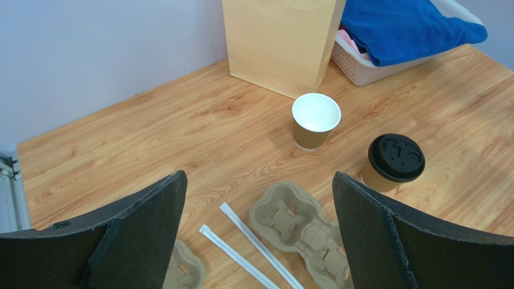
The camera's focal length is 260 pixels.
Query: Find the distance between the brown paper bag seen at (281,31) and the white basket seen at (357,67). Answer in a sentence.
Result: From the brown paper bag seen at (281,31) to the white basket seen at (357,67) it is 199 millimetres.
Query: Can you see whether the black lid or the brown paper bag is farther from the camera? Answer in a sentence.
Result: Checking the black lid against the brown paper bag, the farther from the camera turns out to be the brown paper bag.
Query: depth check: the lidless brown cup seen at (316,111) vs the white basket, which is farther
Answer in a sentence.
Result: Depth comparison of the lidless brown cup seen at (316,111) and the white basket: the farther is the white basket.
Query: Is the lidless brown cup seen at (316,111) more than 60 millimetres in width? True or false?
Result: true
